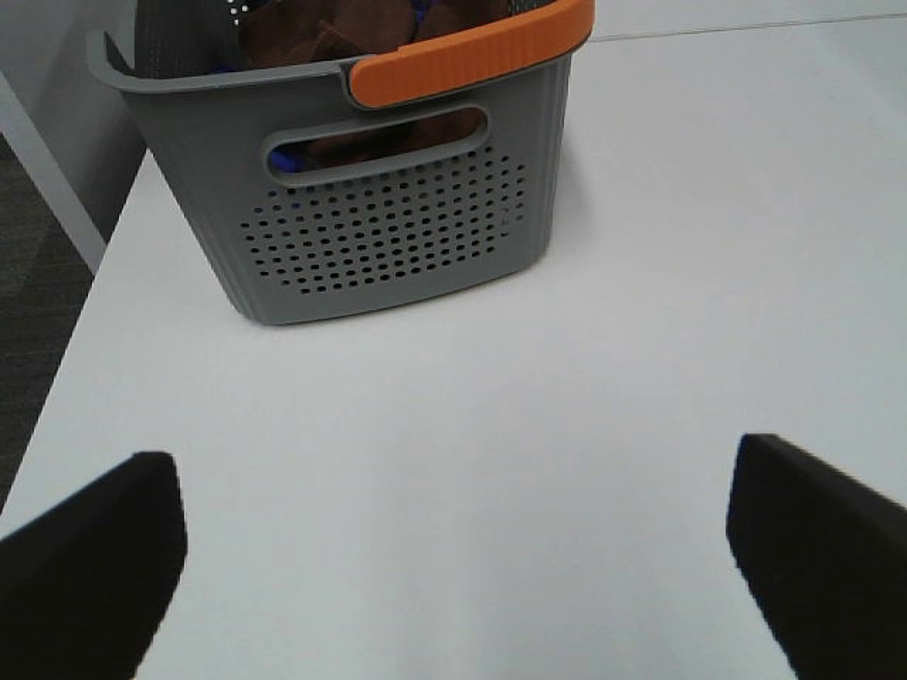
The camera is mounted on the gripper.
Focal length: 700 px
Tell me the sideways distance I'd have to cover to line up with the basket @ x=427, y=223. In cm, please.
Left 1.0 cm
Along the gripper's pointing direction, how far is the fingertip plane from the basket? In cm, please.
Approx. 31.6 cm
